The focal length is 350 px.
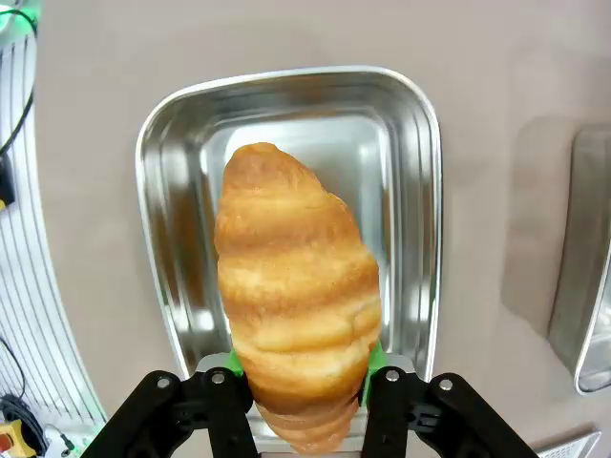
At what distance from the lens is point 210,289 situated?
0.197 m

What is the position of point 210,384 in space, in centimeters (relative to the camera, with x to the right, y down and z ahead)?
(-3.0, 4.6, 9.8)

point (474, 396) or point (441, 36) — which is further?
point (441, 36)

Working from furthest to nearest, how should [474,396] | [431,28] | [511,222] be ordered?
1. [511,222]
2. [431,28]
3. [474,396]

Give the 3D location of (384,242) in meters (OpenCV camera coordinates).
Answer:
(0.044, 0.004, 0.193)

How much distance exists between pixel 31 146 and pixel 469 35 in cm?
47.0

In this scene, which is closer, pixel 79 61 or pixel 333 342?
pixel 333 342

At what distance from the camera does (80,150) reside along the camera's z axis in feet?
0.628

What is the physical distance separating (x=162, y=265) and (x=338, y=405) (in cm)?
9.7

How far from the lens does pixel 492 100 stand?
0.171m

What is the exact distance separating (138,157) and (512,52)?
21.2cm

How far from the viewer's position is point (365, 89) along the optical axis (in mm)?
143

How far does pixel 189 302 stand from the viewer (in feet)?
0.561

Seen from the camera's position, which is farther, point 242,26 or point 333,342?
point 242,26

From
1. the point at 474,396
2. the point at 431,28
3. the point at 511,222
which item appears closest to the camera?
the point at 474,396

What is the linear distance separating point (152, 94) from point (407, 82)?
14.7 centimetres

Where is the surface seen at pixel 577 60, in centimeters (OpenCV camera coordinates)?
(18.1, -11.7, 15.7)

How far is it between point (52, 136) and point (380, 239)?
23.1 cm

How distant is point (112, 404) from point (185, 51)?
0.943 feet

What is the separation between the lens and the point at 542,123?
171mm

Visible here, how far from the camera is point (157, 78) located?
178 mm

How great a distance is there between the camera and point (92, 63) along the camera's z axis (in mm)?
176

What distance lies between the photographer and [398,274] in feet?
0.623
